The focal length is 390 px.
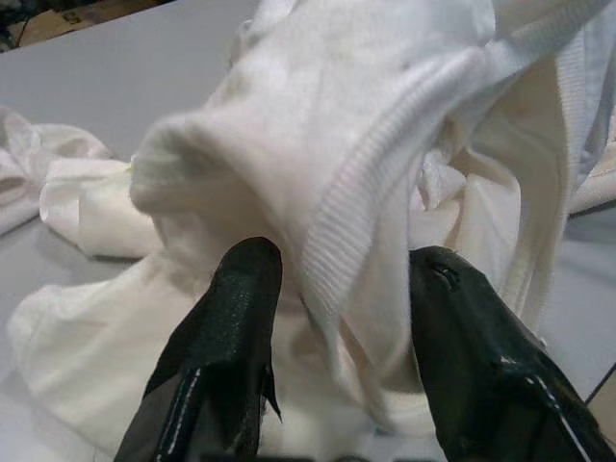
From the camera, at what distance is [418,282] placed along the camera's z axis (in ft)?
0.250

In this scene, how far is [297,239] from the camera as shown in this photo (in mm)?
69

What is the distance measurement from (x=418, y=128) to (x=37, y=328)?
0.579 feet

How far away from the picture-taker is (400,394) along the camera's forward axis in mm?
90

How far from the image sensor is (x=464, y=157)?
0.115 metres

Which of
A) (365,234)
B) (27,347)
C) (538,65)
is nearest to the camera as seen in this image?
(365,234)

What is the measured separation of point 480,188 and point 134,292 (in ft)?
0.492

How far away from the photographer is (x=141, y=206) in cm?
11.4

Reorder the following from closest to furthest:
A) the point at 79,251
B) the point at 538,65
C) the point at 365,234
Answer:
the point at 365,234
the point at 538,65
the point at 79,251

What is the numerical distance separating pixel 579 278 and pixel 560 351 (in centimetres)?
4.6

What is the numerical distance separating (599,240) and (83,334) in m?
0.251

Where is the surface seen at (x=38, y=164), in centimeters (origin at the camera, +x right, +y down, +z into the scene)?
(-19.6, -5.1, 27.9)

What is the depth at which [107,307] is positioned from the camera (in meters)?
0.171

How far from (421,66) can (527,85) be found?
48 millimetres

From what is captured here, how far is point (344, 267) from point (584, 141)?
9.8cm

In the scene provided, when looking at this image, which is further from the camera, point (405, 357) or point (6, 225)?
point (6, 225)

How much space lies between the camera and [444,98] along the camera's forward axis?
0.082 meters

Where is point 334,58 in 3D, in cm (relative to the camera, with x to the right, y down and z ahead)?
(0.5, -3.6, 8.0)

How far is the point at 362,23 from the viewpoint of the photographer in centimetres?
8.2

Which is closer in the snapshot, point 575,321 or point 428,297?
point 428,297

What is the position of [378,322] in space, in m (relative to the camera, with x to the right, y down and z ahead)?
(0.014, 0.018, 0.079)

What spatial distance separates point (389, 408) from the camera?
94 mm

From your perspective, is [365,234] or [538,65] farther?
[538,65]
